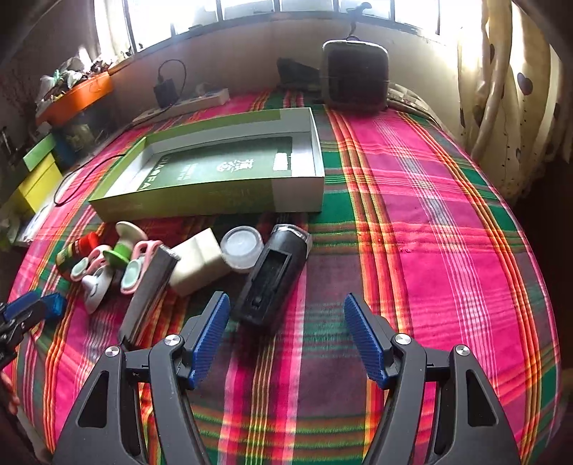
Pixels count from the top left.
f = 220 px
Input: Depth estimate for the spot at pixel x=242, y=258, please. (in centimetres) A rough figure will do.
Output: around 13 centimetres
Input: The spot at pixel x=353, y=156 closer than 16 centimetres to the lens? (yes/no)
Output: no
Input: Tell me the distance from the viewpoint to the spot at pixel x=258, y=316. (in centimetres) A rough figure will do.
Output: around 11 centimetres
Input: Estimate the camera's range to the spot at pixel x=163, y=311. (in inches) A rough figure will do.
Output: around 5 inches
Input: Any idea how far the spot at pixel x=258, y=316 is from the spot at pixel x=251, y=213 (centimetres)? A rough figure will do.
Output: around 10 centimetres
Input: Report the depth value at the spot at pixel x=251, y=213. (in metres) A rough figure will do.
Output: around 0.18 metres
